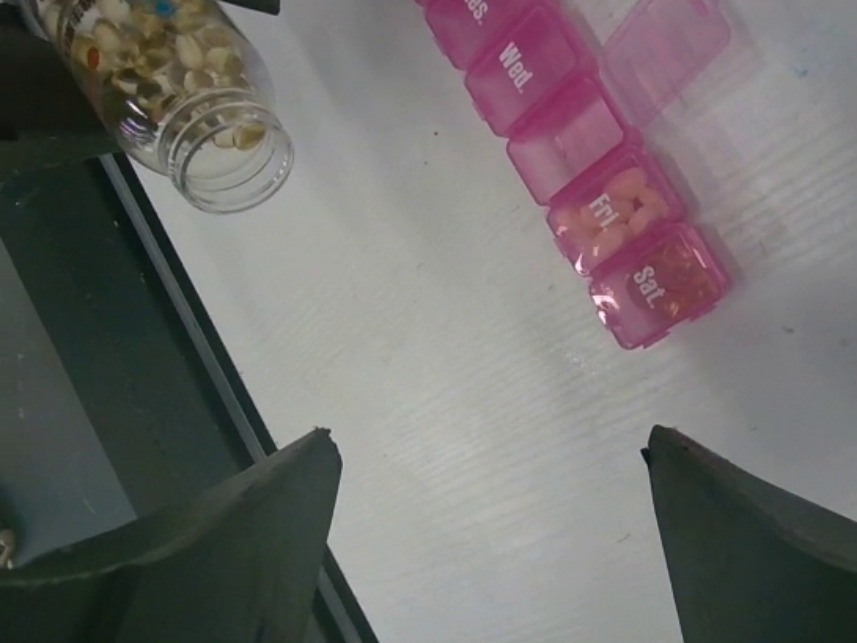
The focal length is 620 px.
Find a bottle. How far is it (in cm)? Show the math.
Location: (176, 84)
Edge pixels: (103, 122), (237, 28)
Size in the image = sqrt((237 - 103)**2 + (122 - 28)**2) = 164 px
True size ~ 4.8 cm
Distance from the camera = focal length * true size / size in the image = 620 * 4.8 / 164 = 18.1 cm
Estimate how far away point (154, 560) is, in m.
0.07
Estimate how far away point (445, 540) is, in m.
0.29
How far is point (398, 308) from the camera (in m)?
0.28
